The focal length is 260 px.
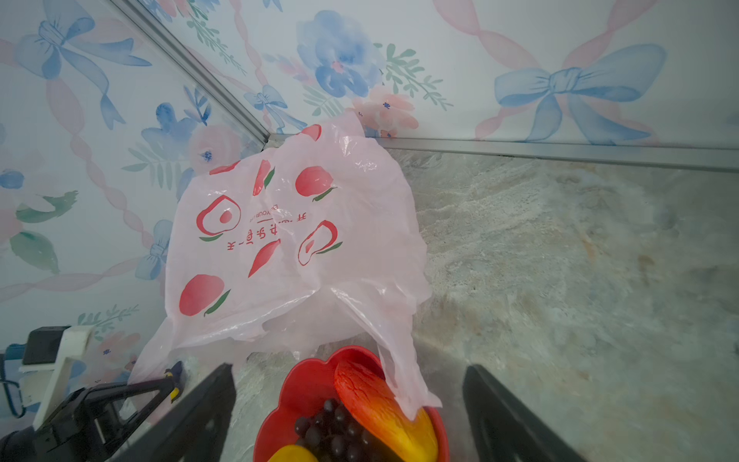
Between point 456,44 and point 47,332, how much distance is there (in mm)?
554

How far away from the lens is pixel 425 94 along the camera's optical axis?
391 mm

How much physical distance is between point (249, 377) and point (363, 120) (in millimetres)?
483

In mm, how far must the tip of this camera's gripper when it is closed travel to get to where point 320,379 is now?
286

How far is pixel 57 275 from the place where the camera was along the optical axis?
20.05 inches

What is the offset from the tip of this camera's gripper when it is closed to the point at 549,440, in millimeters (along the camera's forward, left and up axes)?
(-35, -47, 5)

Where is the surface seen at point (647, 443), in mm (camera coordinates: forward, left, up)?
(215, -248, -164)

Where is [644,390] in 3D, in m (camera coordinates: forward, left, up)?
(0.226, -0.258, -0.130)

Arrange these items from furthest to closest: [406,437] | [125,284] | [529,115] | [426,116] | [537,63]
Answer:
[125,284]
[426,116]
[529,115]
[537,63]
[406,437]

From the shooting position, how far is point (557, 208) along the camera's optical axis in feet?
1.021

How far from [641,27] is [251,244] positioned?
0.420 meters

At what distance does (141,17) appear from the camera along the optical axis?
51.3 centimetres

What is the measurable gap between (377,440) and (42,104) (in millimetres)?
730

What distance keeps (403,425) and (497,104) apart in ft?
1.249

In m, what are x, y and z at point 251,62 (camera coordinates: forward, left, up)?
(0.513, 0.194, 0.312)

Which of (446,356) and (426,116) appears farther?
(426,116)

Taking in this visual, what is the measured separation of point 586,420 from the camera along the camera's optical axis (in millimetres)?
236

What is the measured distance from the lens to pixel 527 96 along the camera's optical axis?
1.057ft

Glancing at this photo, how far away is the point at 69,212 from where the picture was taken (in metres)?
0.505

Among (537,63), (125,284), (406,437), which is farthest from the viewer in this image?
(125,284)

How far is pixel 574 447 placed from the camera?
0.233 meters

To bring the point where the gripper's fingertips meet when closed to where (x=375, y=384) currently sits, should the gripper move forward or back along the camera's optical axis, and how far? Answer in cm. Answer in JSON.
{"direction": "forward", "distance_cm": 18.1}

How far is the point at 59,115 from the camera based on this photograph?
471 millimetres

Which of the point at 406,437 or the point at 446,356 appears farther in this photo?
the point at 446,356

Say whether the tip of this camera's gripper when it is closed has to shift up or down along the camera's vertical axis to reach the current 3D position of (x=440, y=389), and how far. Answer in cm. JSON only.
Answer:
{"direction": "down", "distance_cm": 12.1}

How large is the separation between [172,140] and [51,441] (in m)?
0.555

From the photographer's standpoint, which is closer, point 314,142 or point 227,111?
point 314,142
